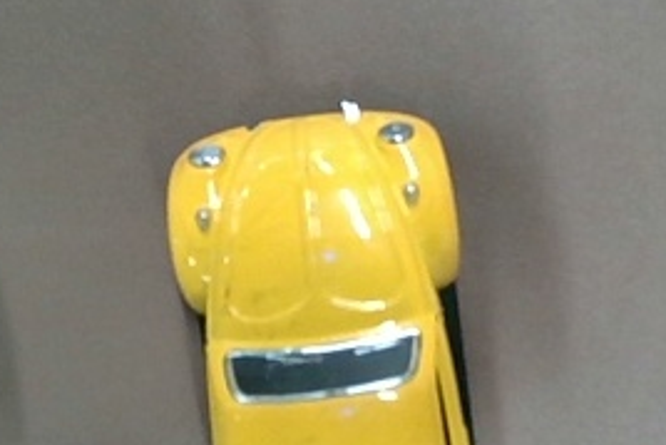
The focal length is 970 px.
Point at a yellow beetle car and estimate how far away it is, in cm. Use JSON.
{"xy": [314, 227], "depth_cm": 14.6}
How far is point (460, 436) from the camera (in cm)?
15.5
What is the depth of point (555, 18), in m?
0.171
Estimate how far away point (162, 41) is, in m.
0.171
